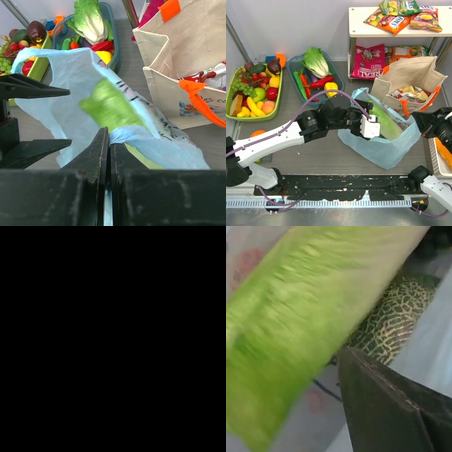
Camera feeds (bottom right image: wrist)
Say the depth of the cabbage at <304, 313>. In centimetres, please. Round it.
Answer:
23 cm.
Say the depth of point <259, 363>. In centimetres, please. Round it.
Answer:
22 cm.
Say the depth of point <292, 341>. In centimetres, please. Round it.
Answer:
23 cm.
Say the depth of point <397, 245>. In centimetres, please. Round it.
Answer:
25 cm.
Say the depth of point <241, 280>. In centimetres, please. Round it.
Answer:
25 cm.
